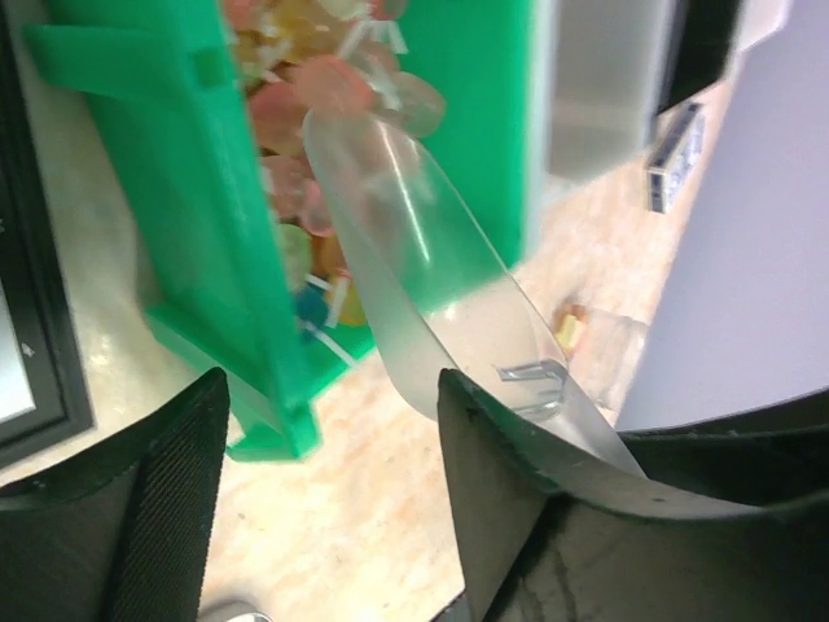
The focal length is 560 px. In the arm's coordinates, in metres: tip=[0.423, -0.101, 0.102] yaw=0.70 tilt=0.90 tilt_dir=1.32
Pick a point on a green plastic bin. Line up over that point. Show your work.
Green plastic bin: at (128, 51)
Where the gripper would land: (196, 314)
Gap right in the picture ≈ -0.037 m
Gap up in the picture ≈ 0.080 m
Picture right, in the arm's axes = (cos(yaw), sin(yaw)) = (cos(0.70), sin(0.70)) = (0.765, 0.644)
Picture up, in the arm's axes = (-sin(yaw), cos(yaw)) = (-0.644, 0.765)
Move = gap right * picture right + gap up * picture up = -0.037 * (0.765, 0.644) + 0.080 * (-0.644, 0.765) = (-0.080, 0.037) m
Target = tip + move = (0.423, -0.101) + (-0.080, 0.037) = (0.343, -0.064) m
Length of the move = sqrt((-0.080)^2 + 0.037^2) = 0.088 m
Lined up to begin with (within 0.02 m)? 0.088 >= 0.02, so no
